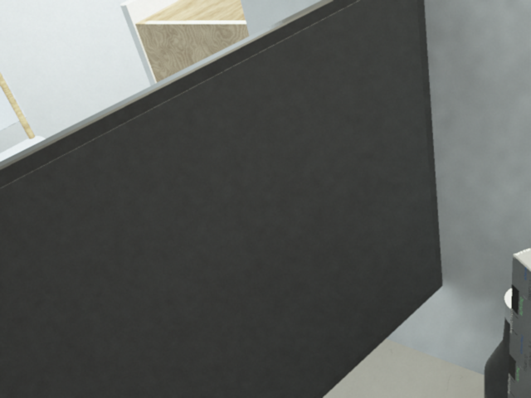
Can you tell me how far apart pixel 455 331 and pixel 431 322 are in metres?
0.028

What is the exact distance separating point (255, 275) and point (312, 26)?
0.173 metres

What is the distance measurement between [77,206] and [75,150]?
0.031 metres

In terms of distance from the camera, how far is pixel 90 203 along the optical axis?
0.289 metres

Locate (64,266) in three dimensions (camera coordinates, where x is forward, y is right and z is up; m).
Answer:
(0.291, -0.108, -0.036)

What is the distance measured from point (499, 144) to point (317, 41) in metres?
0.190

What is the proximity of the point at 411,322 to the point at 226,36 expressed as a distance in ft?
1.277

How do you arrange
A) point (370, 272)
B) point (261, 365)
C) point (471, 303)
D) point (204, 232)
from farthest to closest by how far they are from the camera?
point (471, 303), point (370, 272), point (261, 365), point (204, 232)

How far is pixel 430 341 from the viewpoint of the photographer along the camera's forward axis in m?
0.644

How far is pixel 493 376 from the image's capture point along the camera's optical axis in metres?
0.456

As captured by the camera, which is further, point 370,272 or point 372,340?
point 372,340

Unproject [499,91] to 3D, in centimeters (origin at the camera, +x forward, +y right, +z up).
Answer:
(41.4, 17.8, 8.2)

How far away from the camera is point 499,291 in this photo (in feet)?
1.750

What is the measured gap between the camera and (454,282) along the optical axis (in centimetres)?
56.3

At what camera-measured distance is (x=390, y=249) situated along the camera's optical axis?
484 mm

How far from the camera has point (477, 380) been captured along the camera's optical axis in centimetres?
62.0

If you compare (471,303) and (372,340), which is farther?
(471,303)

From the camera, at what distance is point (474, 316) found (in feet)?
1.885

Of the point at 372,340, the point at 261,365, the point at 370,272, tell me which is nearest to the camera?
the point at 261,365

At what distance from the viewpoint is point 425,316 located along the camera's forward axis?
0.623 m

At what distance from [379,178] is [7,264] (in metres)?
0.282

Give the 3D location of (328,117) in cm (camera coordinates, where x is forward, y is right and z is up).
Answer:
(37.9, 4.4, 5.7)

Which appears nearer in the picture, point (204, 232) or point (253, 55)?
point (253, 55)
